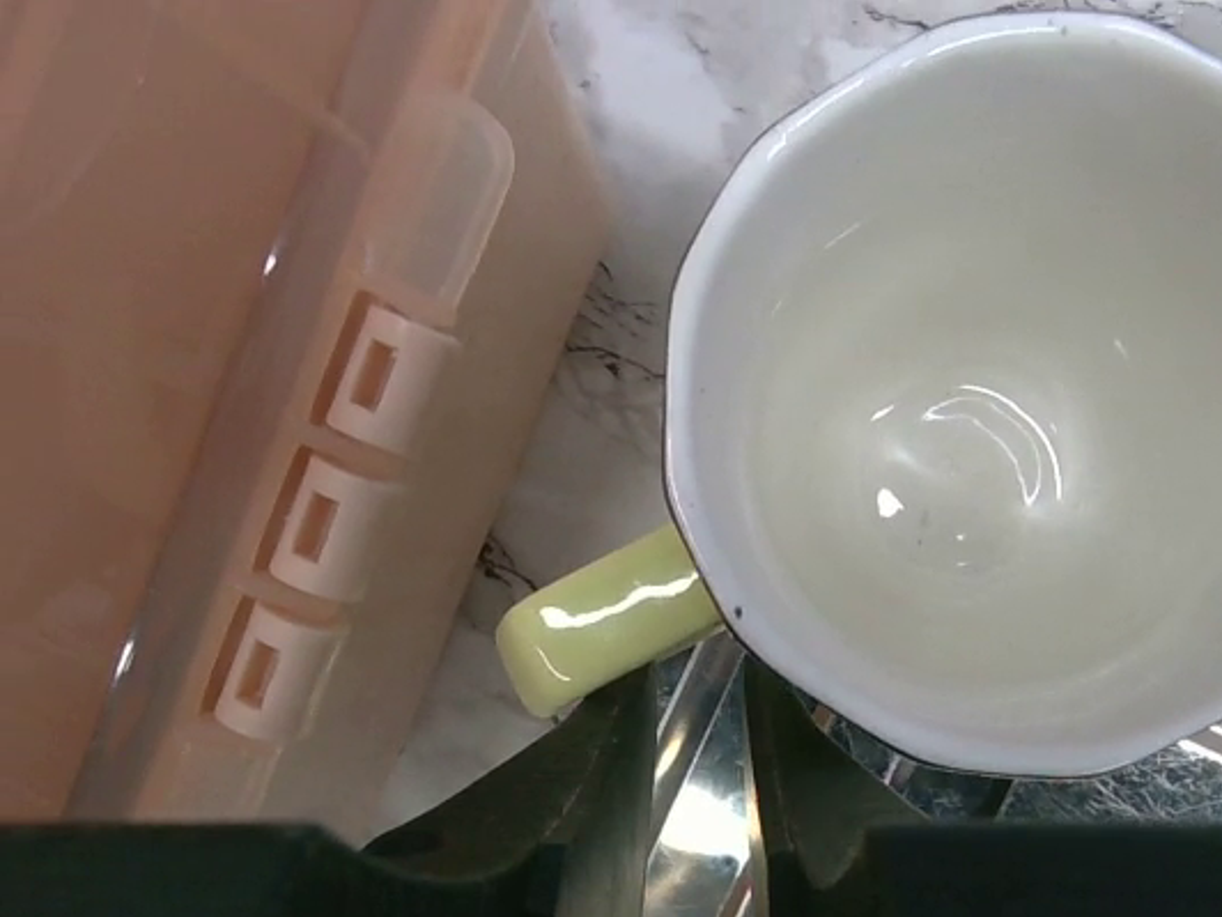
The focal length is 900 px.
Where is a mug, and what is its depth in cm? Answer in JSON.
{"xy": [1050, 329], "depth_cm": 12.5}
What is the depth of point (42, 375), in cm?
7.9
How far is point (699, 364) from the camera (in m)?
0.095
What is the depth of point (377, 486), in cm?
11.1
